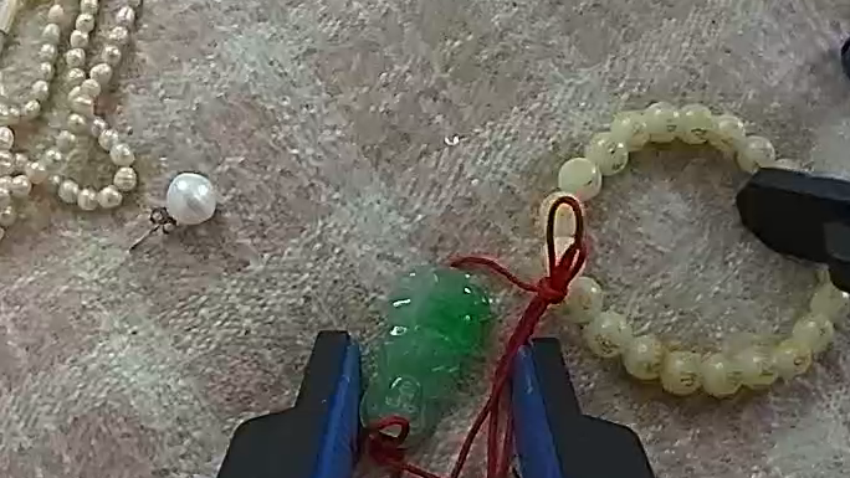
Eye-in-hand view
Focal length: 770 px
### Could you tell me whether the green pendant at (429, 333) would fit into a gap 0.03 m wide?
Yes

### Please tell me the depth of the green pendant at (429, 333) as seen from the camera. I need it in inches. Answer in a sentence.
The camera sees the green pendant at (429, 333) at a depth of 4.7 in.

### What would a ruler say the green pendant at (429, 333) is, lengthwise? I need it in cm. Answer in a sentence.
End to end, the green pendant at (429, 333) spans about 2.6 cm.

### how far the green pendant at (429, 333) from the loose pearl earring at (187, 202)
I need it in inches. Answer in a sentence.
As the crow flies, the green pendant at (429, 333) to the loose pearl earring at (187, 202) is 1.8 in.

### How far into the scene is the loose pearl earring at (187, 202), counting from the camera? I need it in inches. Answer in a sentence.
The z-distance from the camera to the loose pearl earring at (187, 202) is 4.9 in.

